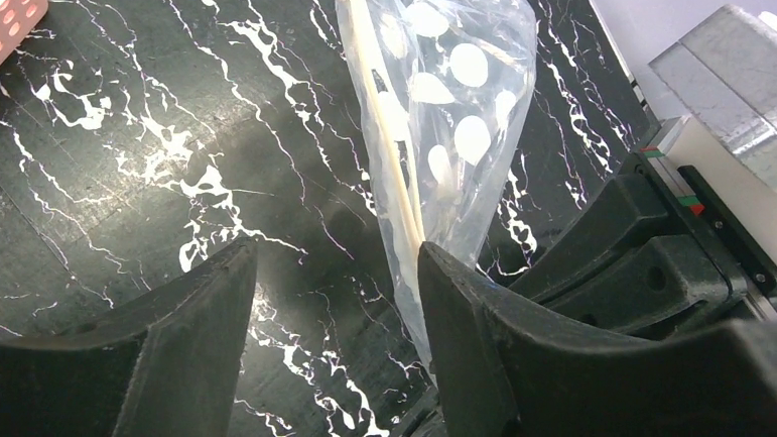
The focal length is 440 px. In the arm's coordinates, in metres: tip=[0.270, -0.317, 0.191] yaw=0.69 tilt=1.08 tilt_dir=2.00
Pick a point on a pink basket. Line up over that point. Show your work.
Pink basket: at (9, 20)
Going straight down, the gripper lands at: (227, 256)
Error right in the picture ≈ -0.130 m
Error up in the picture ≈ 0.123 m
Picture right, in the arm's axes = (cos(yaw), sin(yaw)) = (cos(0.69), sin(0.69)) = (0.771, 0.637)
Picture up, in the arm's axes = (-sin(yaw), cos(yaw)) = (-0.637, 0.771)
Move = error right * picture right + error up * picture up = -0.130 * (0.771, 0.637) + 0.123 * (-0.637, 0.771) = (-0.179, 0.012) m
Target = tip + move = (0.270, -0.317) + (-0.179, 0.012) = (0.091, -0.305) m
Distance to move = sqrt((-0.179)^2 + 0.012^2) = 0.179 m
Lined up before moving (within 0.02 m)? 0.179 >= 0.02, so no
